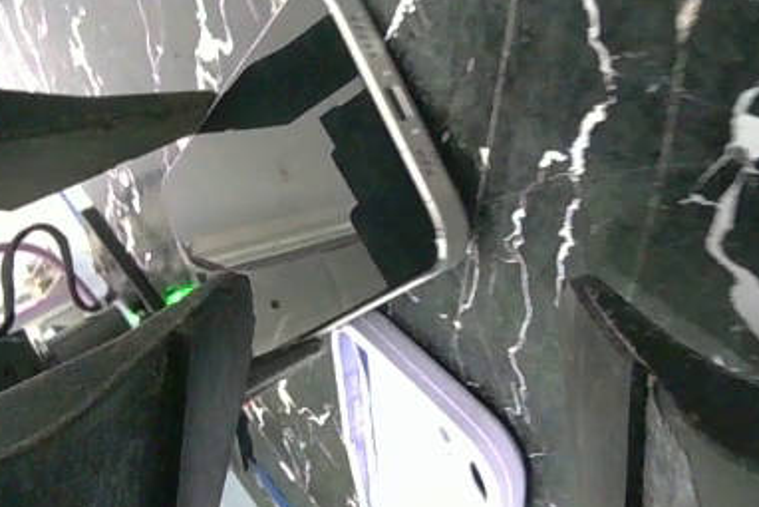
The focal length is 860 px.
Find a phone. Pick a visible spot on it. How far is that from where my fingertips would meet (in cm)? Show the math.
Where the fingertips would meet: at (402, 280), depth ≈ 14.9 cm
Phone: at (308, 203), depth ≈ 24.5 cm
Ahead = object depth − fingertip depth = 24.5 − 14.9 = 9.6 cm
Right of the fingertips ≈ -3.2 cm
Down from the fingertips ≈ -1.0 cm
Total distance = √(ahead² + right² + down²) = √(9.6² + (-3.2)² + (-1.0)²) = 10.2 cm
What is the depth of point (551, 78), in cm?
14.9
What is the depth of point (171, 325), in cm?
10.9
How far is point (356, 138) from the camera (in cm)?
20.7
